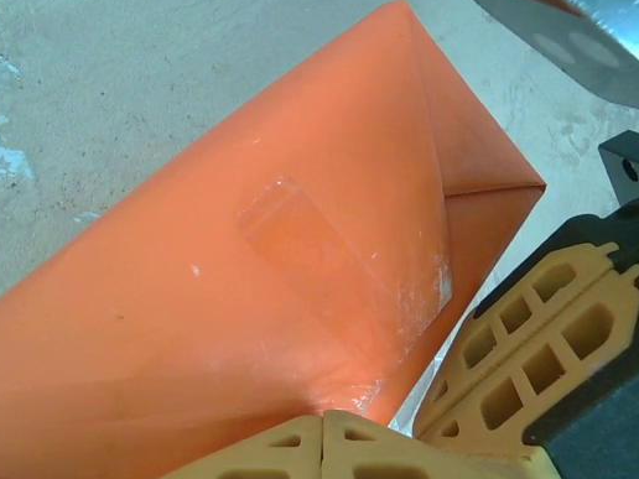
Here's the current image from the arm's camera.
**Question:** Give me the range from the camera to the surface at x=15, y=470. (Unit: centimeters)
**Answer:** About 6.7 cm.

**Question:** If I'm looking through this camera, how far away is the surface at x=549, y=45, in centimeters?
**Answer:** The surface at x=549, y=45 sits about 9.9 cm away.

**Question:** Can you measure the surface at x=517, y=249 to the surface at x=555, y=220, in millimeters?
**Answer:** About 54 mm.

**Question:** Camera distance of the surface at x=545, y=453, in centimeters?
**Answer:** Its depth is about 8.4 cm.

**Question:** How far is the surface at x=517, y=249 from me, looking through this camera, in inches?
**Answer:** Depth: 14.2 in.

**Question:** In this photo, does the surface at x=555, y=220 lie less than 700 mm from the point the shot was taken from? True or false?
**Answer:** True

